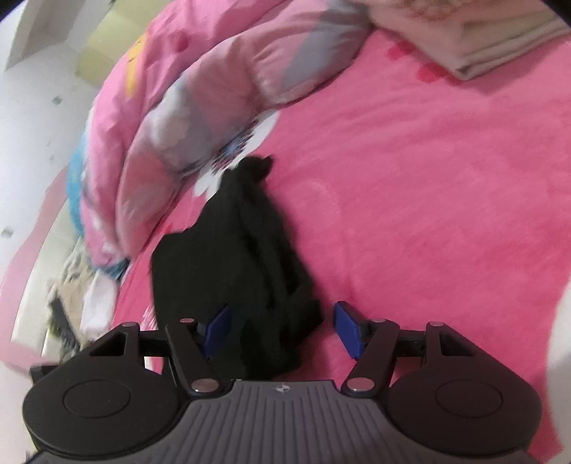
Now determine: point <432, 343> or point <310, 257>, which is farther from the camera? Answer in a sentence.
My answer is point <310, 257>.
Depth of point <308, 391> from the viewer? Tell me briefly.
Approximately 5.4 centimeters.
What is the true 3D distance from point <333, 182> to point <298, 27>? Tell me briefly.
Roughly 26.2 centimeters.
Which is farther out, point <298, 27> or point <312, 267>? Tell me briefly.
point <298, 27>
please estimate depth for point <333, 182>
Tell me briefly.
21.6 centimeters, roughly.
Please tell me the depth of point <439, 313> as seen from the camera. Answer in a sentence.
I'd estimate 11.2 centimeters.
